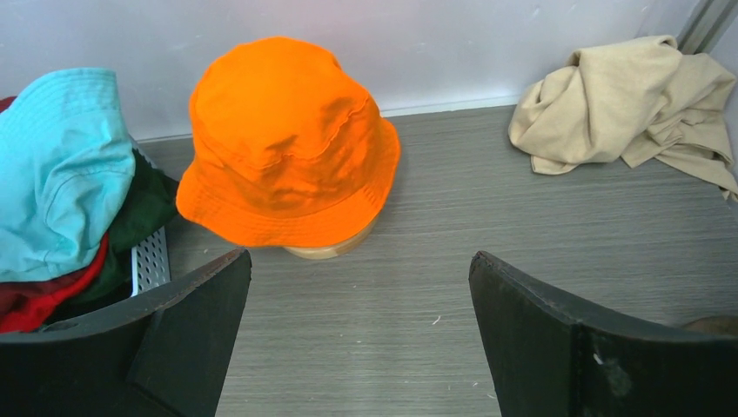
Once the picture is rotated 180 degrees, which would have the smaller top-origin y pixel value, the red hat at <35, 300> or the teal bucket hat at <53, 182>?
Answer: the red hat
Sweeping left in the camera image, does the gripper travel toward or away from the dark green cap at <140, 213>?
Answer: toward
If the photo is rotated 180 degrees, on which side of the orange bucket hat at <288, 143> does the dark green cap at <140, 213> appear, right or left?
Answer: right
